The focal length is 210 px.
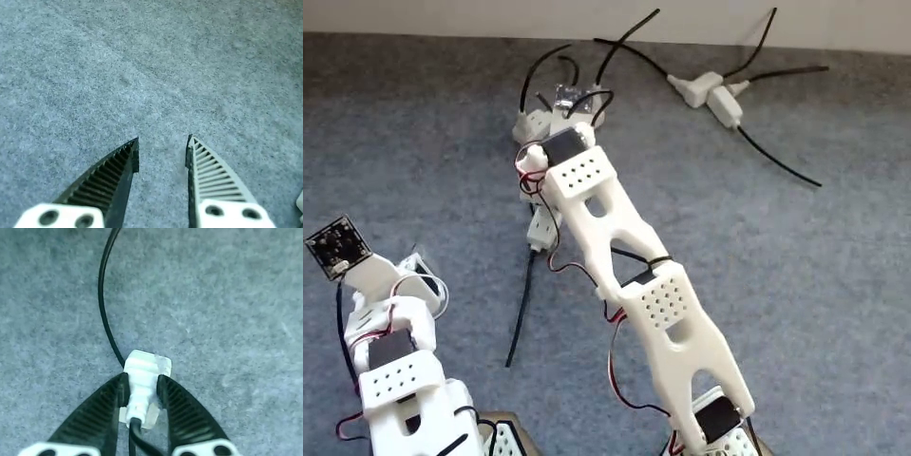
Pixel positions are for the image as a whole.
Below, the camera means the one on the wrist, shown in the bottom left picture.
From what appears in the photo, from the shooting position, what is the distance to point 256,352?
139mm

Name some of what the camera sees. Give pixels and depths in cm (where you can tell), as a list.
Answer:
- white plug (144, 366): 13.6 cm
- black cord (101, 299)

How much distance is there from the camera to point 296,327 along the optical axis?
0.132 metres

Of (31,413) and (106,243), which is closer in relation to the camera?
(106,243)

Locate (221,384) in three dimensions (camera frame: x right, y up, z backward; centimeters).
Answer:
(4.5, -3.0, -14.9)

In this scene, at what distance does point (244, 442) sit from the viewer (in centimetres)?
15.9

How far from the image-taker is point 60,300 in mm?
149

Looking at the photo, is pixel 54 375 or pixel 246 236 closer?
pixel 246 236

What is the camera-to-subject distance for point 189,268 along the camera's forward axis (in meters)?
0.132

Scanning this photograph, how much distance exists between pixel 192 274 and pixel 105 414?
3.70 inches

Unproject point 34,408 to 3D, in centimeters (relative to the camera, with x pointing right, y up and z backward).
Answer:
(-10.2, -5.6, -17.9)

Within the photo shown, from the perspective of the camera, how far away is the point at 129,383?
0.413ft

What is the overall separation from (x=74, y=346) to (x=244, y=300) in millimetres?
121

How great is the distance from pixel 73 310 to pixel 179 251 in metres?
0.082

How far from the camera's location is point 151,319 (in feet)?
0.472

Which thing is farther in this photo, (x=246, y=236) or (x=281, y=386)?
(x=281, y=386)

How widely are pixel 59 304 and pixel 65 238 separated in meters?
0.043

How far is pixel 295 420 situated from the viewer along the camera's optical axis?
14.8 cm
